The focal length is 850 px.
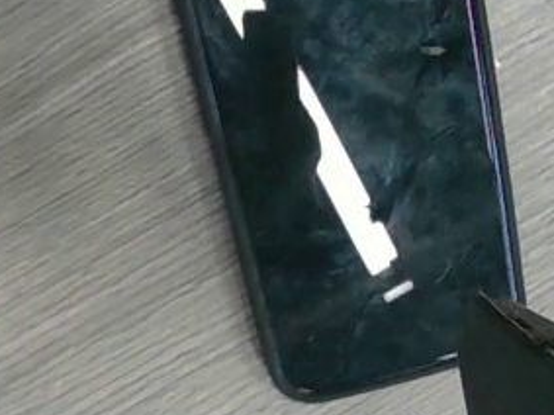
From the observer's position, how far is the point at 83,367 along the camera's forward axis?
0.235m

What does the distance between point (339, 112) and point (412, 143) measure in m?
0.021

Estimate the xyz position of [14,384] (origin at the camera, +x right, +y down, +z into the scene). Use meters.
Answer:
(-0.073, 0.049, 0.233)

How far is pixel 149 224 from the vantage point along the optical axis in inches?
8.94

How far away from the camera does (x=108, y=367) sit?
0.236 m

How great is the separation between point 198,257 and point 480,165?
0.261ft

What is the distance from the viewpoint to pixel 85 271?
0.227 metres

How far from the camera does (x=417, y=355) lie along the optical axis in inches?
9.45

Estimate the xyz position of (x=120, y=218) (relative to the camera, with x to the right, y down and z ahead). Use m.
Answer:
(-0.042, 0.003, 0.225)

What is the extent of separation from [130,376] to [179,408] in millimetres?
17

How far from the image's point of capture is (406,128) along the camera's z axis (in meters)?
0.221

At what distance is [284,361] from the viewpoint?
0.234 meters

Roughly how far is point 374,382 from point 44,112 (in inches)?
4.59

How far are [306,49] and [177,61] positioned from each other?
33 mm

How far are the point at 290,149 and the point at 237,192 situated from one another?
0.018 meters

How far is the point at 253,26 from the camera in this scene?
0.682 ft

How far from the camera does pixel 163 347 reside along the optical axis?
0.780 feet

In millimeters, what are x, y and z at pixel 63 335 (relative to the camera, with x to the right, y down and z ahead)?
(-59, 35, 231)
